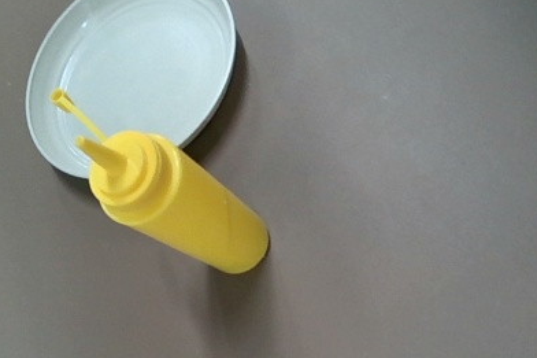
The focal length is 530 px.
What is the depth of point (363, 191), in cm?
35.9
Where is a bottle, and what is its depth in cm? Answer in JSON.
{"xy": [144, 181], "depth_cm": 24.3}
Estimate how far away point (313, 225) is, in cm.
36.5
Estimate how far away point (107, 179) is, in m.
0.25
